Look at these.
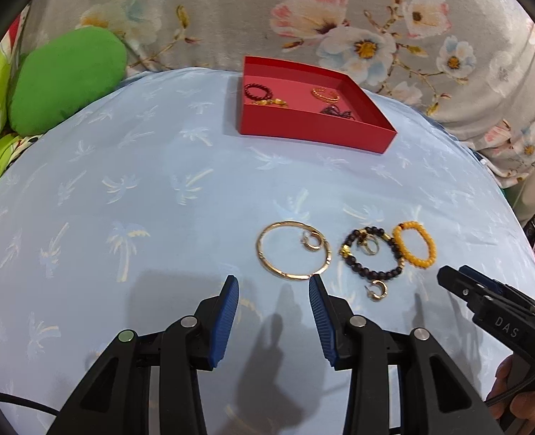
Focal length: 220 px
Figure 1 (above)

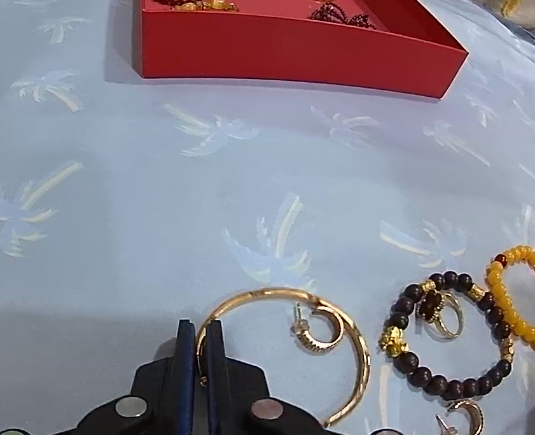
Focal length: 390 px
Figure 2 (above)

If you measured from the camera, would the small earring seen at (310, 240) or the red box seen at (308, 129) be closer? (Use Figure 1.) The small earring.
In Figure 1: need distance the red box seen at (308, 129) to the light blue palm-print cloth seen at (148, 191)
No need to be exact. 0.21 metres.
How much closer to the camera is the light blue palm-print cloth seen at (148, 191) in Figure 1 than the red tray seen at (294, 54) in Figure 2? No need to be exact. 0.04 metres.
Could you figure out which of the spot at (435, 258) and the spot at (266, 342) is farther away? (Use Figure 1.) The spot at (435, 258).
